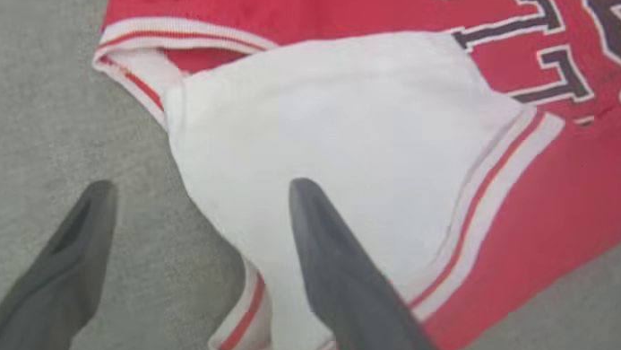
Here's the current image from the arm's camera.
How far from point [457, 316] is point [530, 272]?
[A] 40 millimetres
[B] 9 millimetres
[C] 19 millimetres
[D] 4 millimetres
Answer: A
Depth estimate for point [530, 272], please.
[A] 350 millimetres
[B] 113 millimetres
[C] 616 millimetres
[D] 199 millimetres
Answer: D
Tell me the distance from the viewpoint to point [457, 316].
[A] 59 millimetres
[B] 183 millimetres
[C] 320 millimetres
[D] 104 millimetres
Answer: B
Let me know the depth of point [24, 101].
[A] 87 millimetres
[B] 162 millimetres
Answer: B
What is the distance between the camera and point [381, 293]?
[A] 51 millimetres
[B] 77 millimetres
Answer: B
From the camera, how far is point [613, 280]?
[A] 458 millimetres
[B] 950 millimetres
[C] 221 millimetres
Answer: C
